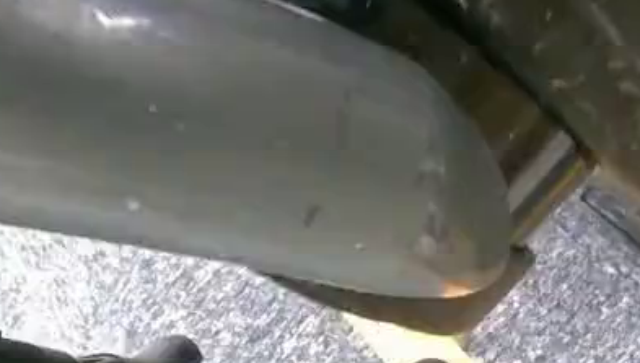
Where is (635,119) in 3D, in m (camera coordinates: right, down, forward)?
(0.040, -0.008, 0.092)

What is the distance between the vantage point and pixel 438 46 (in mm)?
87

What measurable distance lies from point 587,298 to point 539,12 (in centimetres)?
57.1

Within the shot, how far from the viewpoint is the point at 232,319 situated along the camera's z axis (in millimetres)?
755

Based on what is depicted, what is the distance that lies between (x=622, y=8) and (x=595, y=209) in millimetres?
550

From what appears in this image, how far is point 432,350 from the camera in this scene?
0.660 metres

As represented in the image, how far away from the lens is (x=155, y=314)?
79.8cm

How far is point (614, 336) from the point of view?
0.588 metres

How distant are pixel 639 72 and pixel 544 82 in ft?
0.039

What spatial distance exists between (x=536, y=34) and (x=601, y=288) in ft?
1.861

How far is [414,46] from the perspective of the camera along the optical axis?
0.284 ft

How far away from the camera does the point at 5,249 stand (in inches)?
35.80

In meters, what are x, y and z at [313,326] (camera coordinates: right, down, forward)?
(-0.007, 0.148, 0.715)

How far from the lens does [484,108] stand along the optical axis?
0.306ft

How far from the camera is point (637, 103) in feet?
0.297

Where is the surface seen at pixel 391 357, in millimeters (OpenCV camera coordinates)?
(68, 170, 678)
